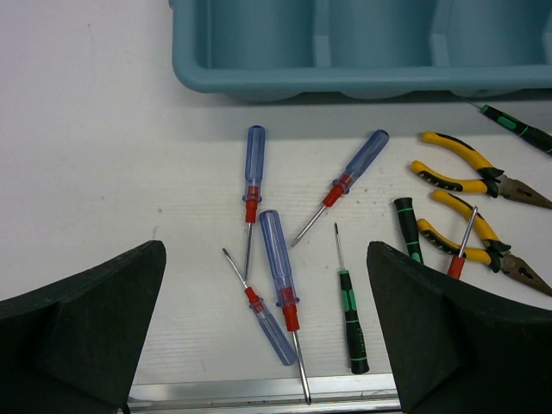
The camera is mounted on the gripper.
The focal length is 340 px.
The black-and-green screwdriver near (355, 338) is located 218 mm from the end effector's fingertips.
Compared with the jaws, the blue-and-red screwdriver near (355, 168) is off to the right.
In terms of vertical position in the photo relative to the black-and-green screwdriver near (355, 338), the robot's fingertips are further up.
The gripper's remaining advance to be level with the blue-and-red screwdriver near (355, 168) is 173 mm.
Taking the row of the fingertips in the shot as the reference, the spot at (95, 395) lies below it.
